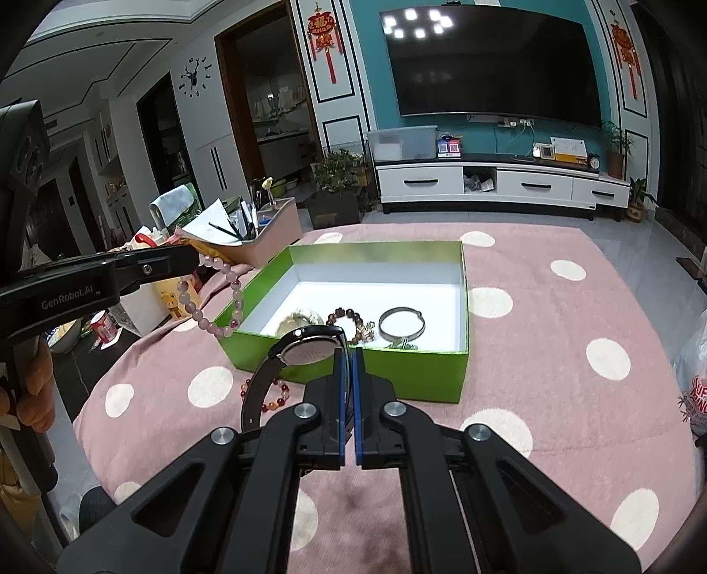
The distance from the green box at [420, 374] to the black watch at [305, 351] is 12.8 cm.
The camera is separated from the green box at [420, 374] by 21.7 cm.
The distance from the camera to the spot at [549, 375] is 22.1 cm.
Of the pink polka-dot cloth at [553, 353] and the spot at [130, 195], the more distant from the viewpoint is the spot at [130, 195].
